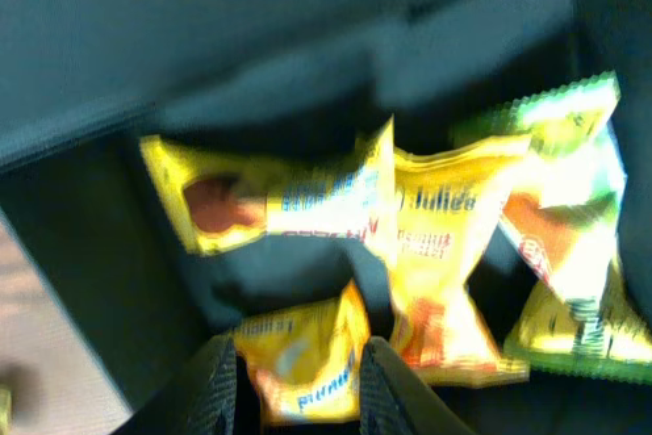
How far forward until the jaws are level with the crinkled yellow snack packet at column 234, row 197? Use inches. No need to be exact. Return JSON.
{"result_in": 3}
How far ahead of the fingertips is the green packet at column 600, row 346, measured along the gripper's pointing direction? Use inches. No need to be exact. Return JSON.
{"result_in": 2}
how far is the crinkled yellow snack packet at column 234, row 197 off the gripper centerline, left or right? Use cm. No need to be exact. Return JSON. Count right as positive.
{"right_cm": -2}
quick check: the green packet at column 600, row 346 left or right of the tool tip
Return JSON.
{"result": "right"}
